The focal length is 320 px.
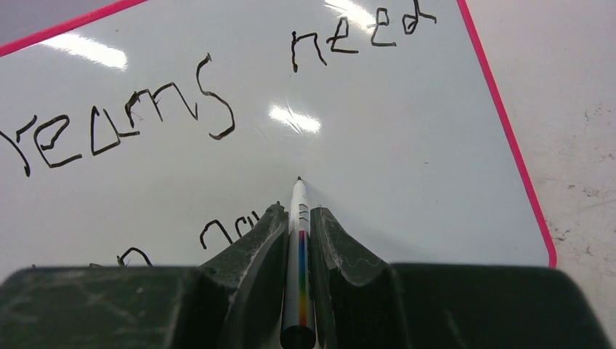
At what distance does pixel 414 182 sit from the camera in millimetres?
218

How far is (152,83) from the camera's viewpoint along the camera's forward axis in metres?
0.20

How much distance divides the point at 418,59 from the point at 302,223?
14.7 centimetres

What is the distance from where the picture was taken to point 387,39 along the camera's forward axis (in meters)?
0.21

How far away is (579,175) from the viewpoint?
283 millimetres

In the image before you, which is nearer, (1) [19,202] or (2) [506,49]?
(1) [19,202]

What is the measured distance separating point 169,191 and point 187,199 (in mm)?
12

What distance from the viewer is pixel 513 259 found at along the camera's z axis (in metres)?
0.23

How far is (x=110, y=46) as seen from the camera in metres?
0.20

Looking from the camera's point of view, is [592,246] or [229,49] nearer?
[229,49]

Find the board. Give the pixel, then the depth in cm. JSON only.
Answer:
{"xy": [421, 153], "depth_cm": 21.8}

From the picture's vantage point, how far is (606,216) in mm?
259

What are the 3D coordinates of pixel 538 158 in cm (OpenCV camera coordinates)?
(22.6, -1.5, 30.2)

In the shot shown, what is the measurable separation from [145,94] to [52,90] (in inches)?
2.27

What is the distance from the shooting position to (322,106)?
21.1 cm

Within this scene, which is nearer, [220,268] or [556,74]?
[220,268]

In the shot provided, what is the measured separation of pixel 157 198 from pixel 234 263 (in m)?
0.15

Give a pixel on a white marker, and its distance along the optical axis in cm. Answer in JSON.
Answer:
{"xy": [298, 195], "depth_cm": 18.5}

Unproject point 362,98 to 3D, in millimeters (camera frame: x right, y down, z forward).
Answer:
(39, -51, 213)
